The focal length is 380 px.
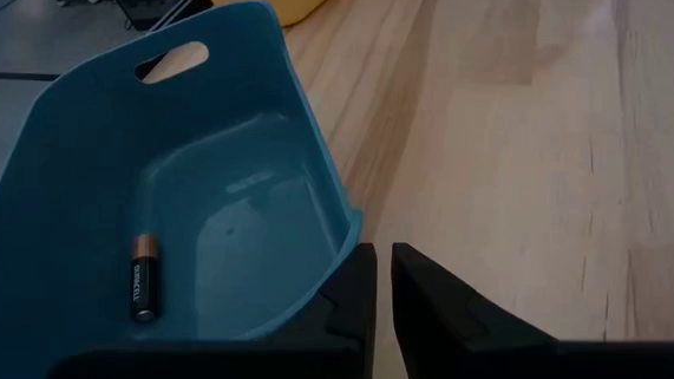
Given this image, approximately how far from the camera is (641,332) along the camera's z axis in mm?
140

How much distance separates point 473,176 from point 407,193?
0.036 meters

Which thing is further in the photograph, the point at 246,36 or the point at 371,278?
the point at 246,36

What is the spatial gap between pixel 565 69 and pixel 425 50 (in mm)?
96

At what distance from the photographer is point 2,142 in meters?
2.116

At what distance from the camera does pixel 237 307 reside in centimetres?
19.2

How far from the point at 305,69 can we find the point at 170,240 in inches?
6.59

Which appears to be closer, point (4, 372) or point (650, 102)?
point (4, 372)

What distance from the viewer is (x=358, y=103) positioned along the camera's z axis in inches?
10.48

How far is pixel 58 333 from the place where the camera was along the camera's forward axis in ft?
0.562

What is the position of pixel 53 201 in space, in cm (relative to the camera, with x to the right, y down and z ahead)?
(-14.5, 0.6, 19.6)

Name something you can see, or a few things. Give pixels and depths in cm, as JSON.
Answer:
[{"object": "teal plastic bin", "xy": [77, 214], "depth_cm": 20.8}]

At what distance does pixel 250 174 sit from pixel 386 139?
0.089m

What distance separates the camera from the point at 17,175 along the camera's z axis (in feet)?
0.596

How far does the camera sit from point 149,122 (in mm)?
259

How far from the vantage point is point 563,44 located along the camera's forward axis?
0.248 m

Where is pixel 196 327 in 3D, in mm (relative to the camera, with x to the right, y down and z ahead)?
(-70, 69, 192)

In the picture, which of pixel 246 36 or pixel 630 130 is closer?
pixel 630 130
